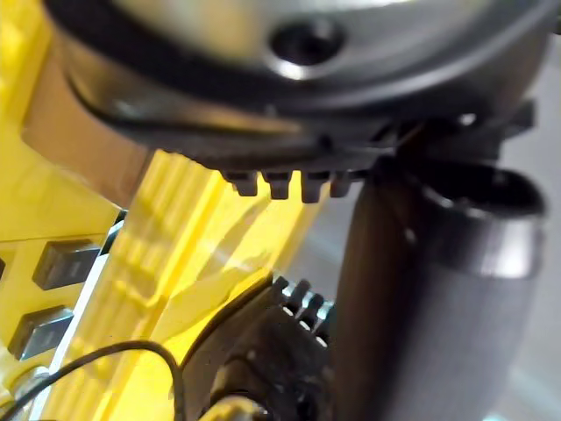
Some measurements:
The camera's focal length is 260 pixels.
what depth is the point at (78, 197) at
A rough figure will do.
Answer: About 67 cm
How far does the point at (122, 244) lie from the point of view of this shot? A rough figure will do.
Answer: About 18 cm
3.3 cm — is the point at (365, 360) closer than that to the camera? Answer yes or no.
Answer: No
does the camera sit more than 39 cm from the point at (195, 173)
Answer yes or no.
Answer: No
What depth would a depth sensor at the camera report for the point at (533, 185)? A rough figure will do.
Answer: About 5 cm
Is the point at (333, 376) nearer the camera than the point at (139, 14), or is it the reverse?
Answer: The point at (139, 14)
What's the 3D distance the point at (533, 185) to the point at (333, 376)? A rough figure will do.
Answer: About 7 cm
